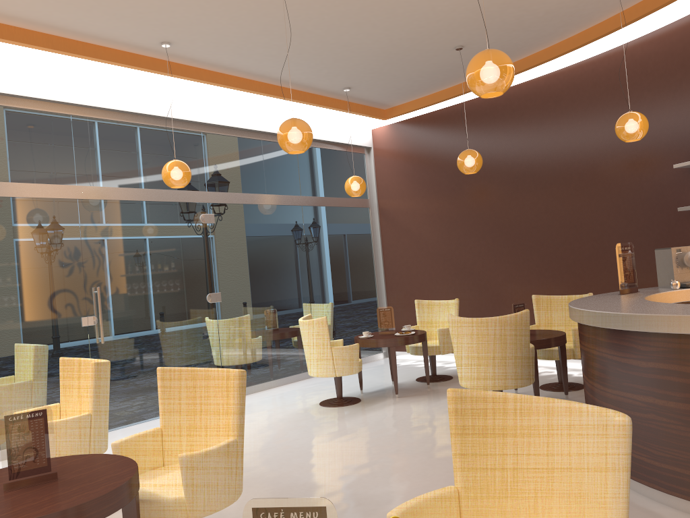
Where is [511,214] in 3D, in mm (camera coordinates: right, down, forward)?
(2306, -620, 8264)

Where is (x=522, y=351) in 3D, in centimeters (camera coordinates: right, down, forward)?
(153, 79, 515)

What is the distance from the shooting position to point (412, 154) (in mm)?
9431

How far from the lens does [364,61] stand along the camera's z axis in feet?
23.8

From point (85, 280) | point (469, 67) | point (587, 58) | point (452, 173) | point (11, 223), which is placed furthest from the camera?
point (452, 173)

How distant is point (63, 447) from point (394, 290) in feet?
21.2

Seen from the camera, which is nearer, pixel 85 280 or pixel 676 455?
pixel 676 455

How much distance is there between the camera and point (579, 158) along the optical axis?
7452 millimetres

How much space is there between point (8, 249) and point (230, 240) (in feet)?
8.68

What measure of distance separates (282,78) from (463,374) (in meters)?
4.44

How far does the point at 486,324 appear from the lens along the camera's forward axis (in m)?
5.11

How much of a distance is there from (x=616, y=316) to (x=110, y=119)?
18.4 ft

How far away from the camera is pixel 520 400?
212 centimetres

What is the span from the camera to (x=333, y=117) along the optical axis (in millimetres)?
9282

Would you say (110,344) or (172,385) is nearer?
(172,385)

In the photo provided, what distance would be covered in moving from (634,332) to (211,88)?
5729 mm

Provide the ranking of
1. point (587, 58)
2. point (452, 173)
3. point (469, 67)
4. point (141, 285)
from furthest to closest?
point (452, 173) → point (587, 58) → point (141, 285) → point (469, 67)

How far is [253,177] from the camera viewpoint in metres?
8.13

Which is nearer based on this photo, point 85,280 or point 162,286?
point 85,280

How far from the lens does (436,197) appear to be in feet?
30.0

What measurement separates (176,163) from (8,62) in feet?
6.12

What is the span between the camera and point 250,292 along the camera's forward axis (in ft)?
26.0

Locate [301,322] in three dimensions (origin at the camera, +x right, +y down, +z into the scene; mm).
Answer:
(-485, 703, 6669)
